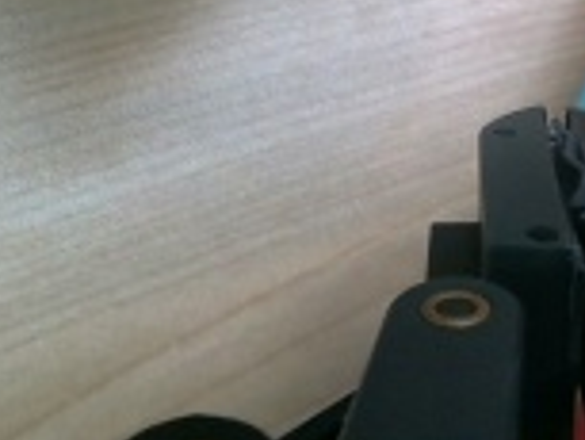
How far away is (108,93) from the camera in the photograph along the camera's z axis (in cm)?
12.1

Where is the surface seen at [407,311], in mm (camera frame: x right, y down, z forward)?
(10, 8, 74)

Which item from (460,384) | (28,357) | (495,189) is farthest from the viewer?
(28,357)

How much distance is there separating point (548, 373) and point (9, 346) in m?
0.069

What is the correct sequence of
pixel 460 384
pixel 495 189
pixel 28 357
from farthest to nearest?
pixel 28 357 > pixel 495 189 > pixel 460 384

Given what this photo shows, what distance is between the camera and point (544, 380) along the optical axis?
0.078m

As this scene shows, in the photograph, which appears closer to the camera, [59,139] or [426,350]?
[426,350]

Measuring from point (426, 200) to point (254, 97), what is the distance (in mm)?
30

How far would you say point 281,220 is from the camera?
123 mm

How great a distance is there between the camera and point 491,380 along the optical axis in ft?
0.208

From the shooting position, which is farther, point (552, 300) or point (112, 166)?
point (112, 166)

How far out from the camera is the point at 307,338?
122 mm

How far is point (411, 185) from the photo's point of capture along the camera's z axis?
5.03 inches

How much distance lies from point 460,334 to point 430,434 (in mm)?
12

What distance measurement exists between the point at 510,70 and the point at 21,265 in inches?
3.09

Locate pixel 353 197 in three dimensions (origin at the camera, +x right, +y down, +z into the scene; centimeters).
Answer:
(1.0, -0.3, 12.6)

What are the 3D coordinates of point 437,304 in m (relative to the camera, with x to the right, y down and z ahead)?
(0.013, 0.008, 0.074)

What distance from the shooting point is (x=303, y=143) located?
0.411ft

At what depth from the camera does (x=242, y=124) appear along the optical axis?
0.124m

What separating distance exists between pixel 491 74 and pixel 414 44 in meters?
0.014

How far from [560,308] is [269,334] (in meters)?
0.053

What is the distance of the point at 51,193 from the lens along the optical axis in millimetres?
117

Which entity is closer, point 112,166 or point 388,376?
point 388,376
